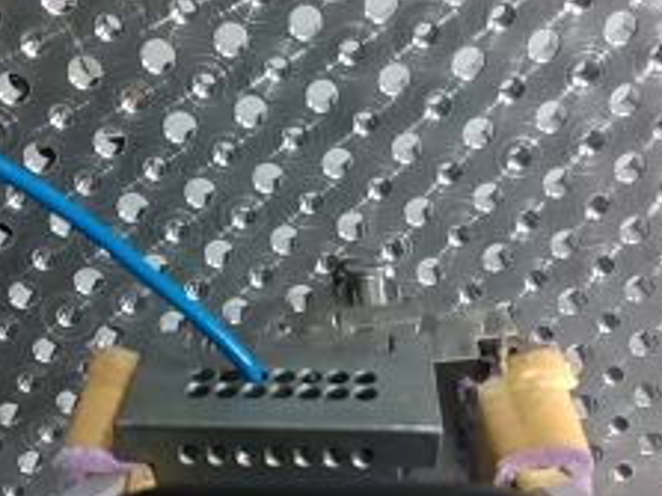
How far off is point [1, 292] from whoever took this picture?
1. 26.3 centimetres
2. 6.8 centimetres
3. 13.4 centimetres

1. 26.3 centimetres

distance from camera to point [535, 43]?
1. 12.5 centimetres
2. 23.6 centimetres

2. 23.6 centimetres

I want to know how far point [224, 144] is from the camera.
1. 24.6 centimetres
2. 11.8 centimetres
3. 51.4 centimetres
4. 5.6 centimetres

1. 24.6 centimetres

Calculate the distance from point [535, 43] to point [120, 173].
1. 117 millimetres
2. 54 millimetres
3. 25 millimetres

1. 117 millimetres

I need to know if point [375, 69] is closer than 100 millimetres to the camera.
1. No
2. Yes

1. No

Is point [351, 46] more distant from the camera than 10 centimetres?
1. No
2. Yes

2. Yes

